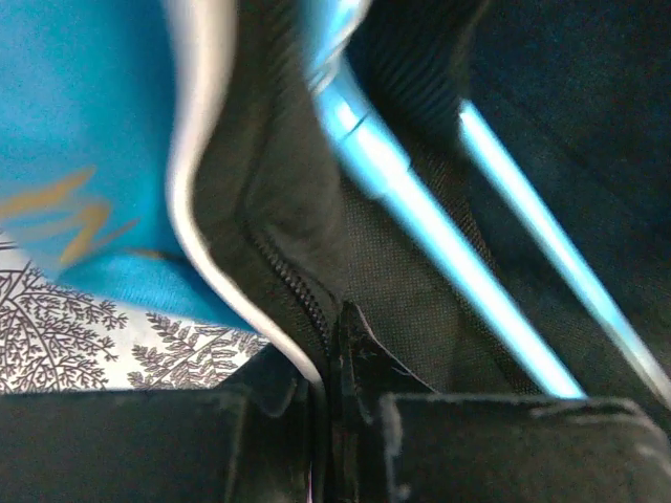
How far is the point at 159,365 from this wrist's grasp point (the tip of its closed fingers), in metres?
0.059

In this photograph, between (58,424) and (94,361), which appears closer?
(58,424)

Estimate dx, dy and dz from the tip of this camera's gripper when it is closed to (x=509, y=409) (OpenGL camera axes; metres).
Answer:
(0.015, 0.009, 0.116)

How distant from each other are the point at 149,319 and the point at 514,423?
0.457ft

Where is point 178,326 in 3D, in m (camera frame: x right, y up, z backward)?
(-0.054, -0.026, -0.154)

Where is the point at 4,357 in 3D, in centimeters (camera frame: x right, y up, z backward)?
(-9.6, -3.1, -12.9)

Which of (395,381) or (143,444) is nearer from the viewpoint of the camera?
(143,444)

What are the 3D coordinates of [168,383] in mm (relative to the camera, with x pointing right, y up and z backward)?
(-56, -44, -151)

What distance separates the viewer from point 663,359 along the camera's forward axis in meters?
0.189

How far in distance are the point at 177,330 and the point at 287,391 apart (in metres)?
0.089

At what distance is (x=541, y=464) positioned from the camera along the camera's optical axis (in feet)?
0.100

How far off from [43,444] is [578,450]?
0.037 meters

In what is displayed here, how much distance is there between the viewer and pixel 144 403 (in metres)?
0.033

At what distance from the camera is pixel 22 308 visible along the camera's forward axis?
13.2cm

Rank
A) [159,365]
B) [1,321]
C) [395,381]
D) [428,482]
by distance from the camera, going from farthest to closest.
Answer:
[159,365] > [1,321] > [395,381] > [428,482]

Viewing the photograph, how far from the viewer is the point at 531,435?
0.032 m

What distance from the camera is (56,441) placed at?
0.102 ft

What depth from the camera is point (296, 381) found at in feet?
0.276

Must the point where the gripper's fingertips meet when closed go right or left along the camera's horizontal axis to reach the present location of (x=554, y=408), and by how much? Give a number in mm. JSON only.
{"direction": "right", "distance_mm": 18}

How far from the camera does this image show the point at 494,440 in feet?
0.103

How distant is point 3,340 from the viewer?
0.129 meters

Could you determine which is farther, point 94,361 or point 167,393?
point 94,361

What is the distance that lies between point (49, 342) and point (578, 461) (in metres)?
0.147

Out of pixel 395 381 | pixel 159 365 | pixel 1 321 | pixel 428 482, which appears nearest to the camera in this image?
pixel 428 482

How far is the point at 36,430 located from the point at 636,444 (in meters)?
0.043
